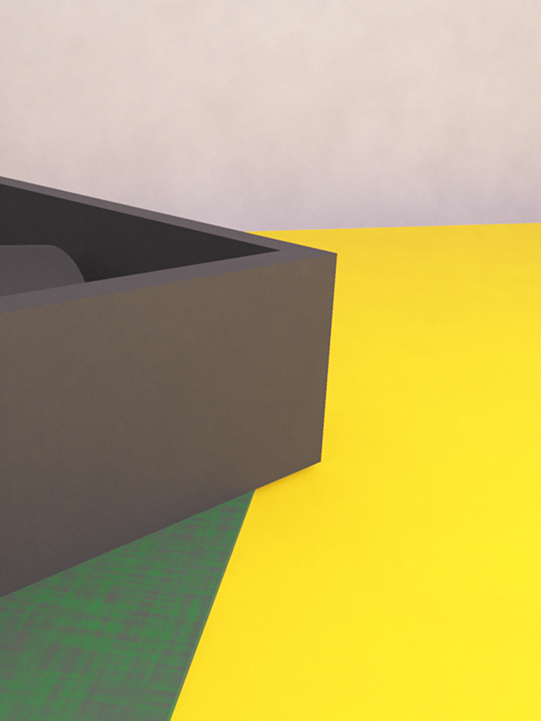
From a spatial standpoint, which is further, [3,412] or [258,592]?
[258,592]

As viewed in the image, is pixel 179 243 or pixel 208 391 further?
pixel 179 243

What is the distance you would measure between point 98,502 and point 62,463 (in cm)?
1.9

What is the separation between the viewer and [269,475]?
307mm

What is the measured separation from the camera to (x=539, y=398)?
412mm

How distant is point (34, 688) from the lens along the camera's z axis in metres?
0.20

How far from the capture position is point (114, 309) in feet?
0.79

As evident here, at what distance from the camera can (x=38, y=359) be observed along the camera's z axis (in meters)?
0.23

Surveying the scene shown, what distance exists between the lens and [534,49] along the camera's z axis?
91.2 centimetres

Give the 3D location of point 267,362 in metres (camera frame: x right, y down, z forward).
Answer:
(-0.001, 0.001, 0.292)

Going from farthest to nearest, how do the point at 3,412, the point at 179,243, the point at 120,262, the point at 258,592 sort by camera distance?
the point at 120,262 → the point at 179,243 → the point at 258,592 → the point at 3,412

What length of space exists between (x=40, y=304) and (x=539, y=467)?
20.0cm

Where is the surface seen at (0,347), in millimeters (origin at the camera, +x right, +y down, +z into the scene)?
(-64, -3, 218)

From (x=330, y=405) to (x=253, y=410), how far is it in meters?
0.10

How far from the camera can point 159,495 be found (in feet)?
0.89

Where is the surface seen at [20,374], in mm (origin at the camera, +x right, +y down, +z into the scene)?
(-61, 3, 224)

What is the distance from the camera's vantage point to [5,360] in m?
0.22

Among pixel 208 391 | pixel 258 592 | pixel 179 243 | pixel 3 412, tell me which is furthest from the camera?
pixel 179 243

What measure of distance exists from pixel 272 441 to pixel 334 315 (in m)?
0.23

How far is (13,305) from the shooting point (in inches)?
8.74

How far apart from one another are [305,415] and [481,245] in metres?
0.48

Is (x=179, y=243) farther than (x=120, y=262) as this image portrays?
No

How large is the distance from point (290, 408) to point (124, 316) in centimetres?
8.2
